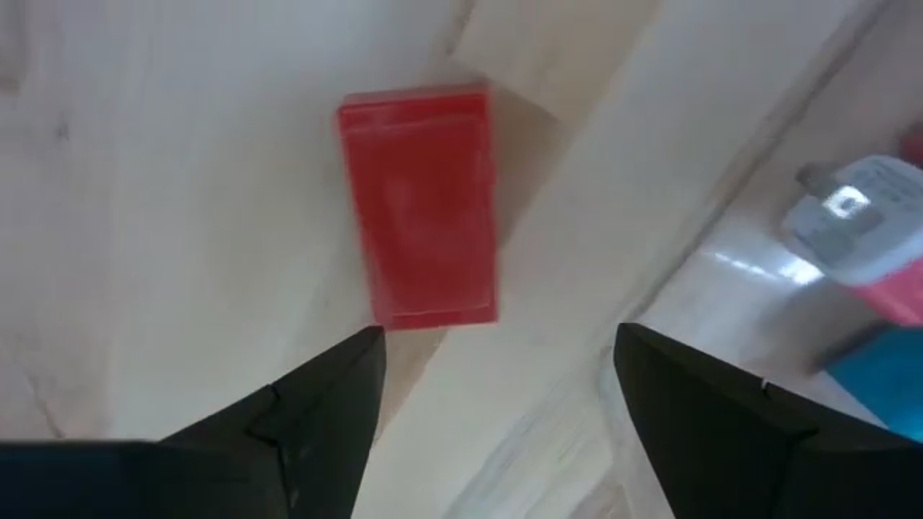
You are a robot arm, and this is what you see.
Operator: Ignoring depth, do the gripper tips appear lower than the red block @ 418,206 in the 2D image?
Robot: Yes.
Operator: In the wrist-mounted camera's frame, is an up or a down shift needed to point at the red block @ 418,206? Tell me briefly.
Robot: Up, in its own frame.
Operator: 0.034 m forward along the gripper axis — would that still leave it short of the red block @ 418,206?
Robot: no
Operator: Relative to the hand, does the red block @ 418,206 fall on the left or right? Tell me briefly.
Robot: Left, no doubt.
